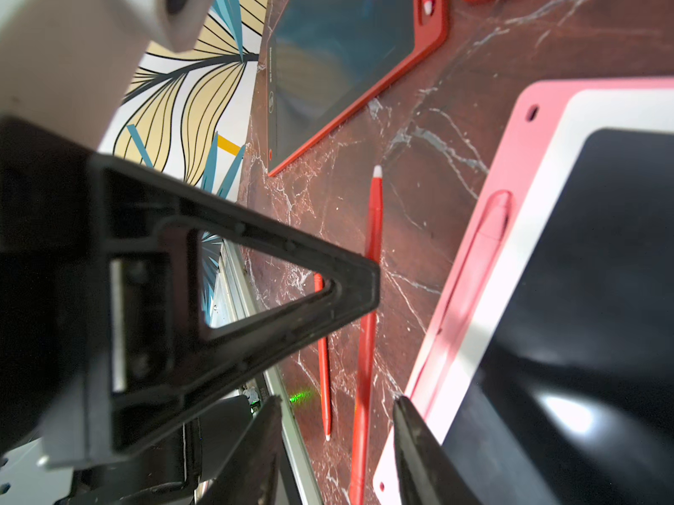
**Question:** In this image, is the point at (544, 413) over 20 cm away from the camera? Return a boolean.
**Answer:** False

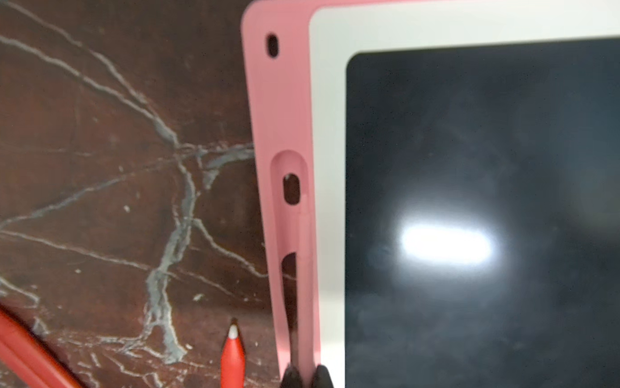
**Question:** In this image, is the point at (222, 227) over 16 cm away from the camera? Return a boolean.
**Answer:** False

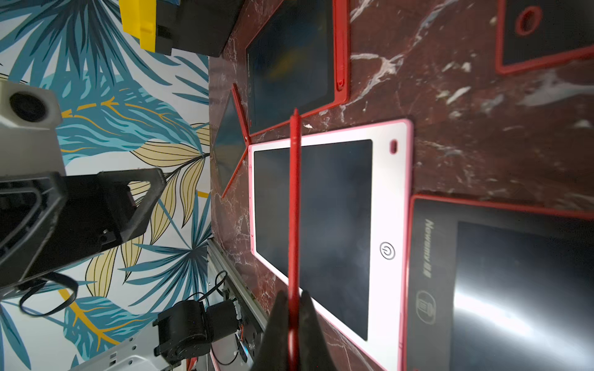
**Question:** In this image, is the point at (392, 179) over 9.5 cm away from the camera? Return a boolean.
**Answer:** True

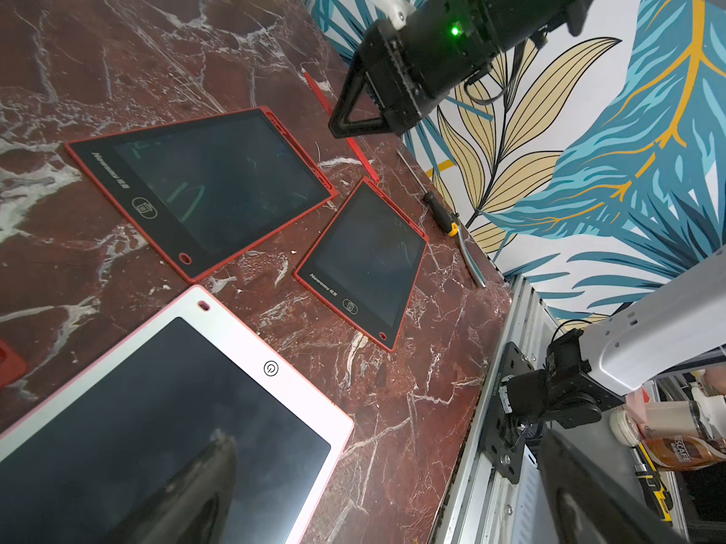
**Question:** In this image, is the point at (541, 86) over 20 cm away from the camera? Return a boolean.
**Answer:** True

